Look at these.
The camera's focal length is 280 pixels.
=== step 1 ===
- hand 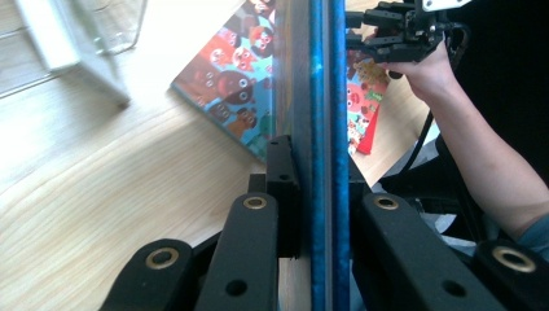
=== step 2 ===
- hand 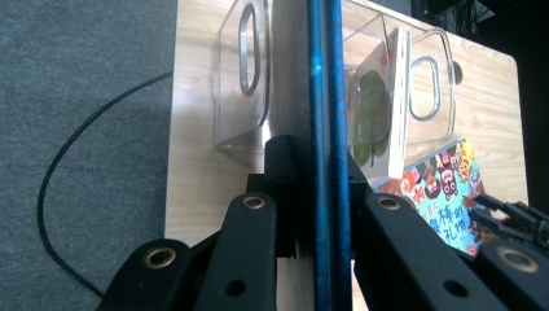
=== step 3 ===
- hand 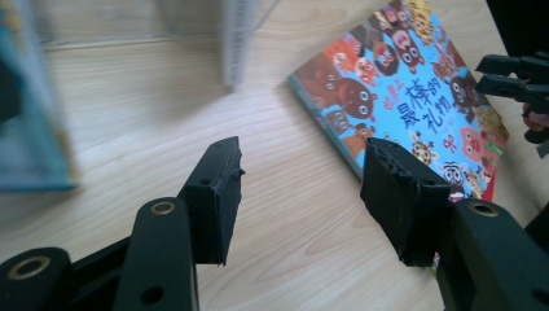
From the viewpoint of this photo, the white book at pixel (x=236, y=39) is 16.8 cm away.
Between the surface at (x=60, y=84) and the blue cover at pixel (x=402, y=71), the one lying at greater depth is the blue cover at pixel (x=402, y=71).
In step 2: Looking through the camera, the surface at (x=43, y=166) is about 79.4 cm away.
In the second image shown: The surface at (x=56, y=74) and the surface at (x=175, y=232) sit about 81.5 cm from each other.
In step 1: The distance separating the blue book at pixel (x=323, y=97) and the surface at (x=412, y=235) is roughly 3.8 cm.
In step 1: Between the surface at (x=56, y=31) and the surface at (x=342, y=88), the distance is 17.6 cm.
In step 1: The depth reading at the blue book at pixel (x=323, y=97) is 6.9 cm.
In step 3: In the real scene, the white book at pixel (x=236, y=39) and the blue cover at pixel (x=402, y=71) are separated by 22.9 cm, point to point.
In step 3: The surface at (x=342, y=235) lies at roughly 26.1 cm from the camera.
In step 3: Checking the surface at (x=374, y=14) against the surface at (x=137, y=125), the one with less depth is the surface at (x=137, y=125).
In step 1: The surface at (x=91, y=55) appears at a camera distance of 19.9 cm.
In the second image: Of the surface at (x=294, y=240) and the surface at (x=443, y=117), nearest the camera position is the surface at (x=294, y=240).
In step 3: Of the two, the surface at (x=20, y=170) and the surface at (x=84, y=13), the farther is the surface at (x=84, y=13).
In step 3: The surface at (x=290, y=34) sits 28.4 cm from the camera.
